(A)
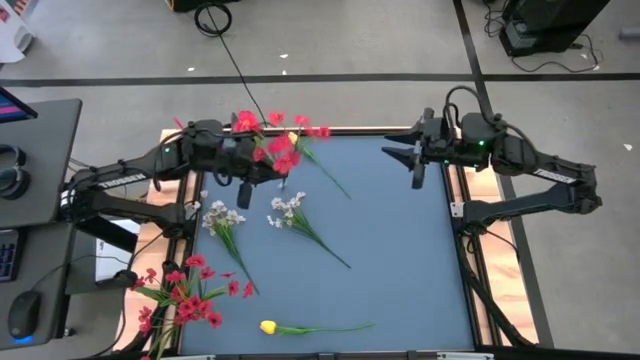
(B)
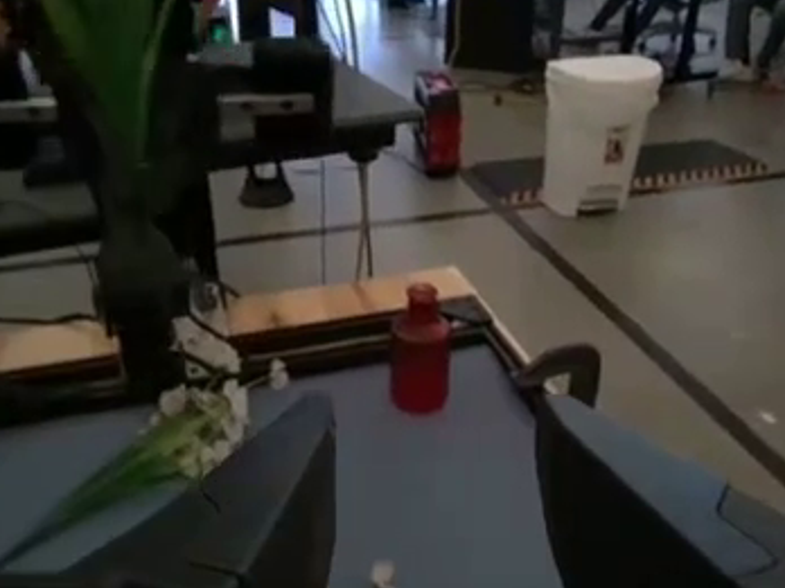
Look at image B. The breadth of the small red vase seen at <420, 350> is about 5.6 cm.
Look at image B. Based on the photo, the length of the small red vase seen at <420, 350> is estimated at 12.9 cm.
